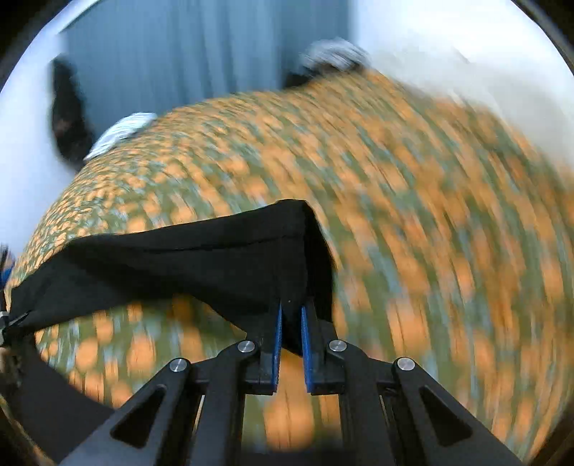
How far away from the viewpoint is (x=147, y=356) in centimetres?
19.4

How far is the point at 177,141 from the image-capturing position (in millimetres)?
699

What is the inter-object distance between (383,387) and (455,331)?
0.700ft

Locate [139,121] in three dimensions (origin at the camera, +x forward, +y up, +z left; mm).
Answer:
(1015, 819, 986)

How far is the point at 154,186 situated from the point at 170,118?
933 mm

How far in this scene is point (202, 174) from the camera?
0.485 metres

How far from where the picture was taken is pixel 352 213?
1.074 feet

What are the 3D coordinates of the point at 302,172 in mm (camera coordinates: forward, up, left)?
(421, 146, -23)

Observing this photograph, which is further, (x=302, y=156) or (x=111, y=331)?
(x=302, y=156)

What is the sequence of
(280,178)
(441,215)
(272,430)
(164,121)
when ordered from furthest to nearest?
(164,121)
(280,178)
(441,215)
(272,430)

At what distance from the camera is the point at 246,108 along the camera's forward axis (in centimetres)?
87.5

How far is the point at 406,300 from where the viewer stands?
0.730ft

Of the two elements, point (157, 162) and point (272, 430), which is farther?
point (157, 162)

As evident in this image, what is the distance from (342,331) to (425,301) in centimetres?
10.9

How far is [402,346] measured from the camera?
187mm

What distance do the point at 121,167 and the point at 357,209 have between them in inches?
32.91

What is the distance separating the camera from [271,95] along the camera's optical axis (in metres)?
1.026
